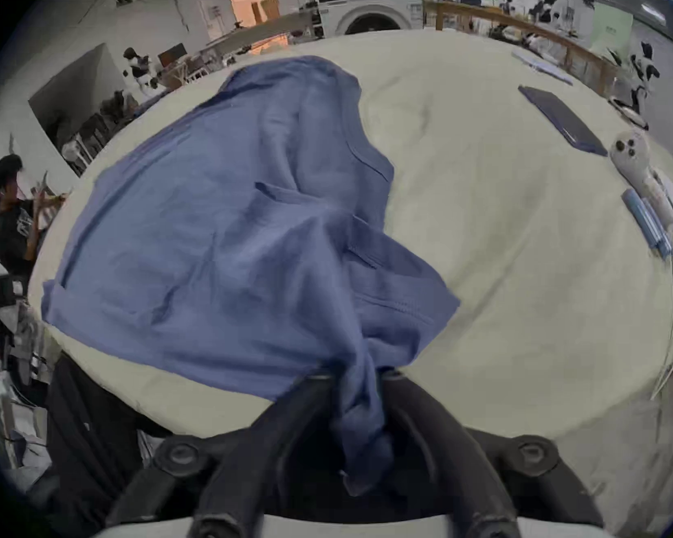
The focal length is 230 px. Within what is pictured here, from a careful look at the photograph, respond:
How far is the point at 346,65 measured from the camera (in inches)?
13.35

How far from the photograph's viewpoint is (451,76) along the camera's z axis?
0.260 meters

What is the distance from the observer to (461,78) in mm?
254

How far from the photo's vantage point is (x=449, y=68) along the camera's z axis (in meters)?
0.279
